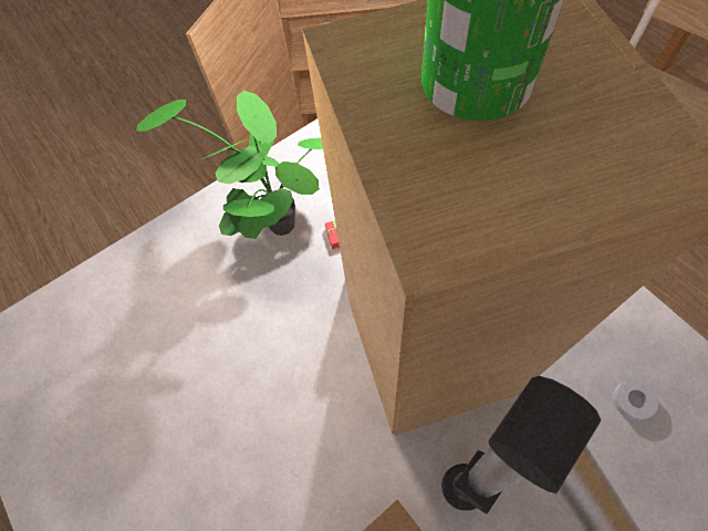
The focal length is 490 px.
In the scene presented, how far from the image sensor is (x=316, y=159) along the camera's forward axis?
3.817 feet

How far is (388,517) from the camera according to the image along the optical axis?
781 millimetres

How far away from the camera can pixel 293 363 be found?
3.111ft

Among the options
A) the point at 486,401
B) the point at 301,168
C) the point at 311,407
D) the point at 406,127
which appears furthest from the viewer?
the point at 301,168

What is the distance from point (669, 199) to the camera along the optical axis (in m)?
0.333

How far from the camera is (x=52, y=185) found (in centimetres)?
227.7

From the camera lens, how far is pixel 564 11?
1.378ft

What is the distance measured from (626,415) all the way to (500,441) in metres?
0.664

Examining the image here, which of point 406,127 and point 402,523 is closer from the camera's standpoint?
point 406,127

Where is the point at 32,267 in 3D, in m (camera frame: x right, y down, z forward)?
(-1.360, 0.007, 2.088)

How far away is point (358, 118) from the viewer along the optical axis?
0.380 m

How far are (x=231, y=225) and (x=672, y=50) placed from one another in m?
2.294

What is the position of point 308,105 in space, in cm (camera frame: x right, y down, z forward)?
(-19.4, -67.7, 208.9)

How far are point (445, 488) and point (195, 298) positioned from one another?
1.975 feet

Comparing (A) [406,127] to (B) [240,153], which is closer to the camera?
(A) [406,127]

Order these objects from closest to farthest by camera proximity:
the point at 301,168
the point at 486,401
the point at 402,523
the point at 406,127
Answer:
the point at 406,127 → the point at 402,523 → the point at 486,401 → the point at 301,168

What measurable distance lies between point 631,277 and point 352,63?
11.72 inches

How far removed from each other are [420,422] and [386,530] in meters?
0.173

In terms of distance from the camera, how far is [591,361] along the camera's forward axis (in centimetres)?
91.9

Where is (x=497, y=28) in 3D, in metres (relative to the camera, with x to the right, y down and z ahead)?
(0.086, -0.142, 0.295)

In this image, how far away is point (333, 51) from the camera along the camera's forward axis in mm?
414

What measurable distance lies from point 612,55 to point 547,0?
0.480 feet
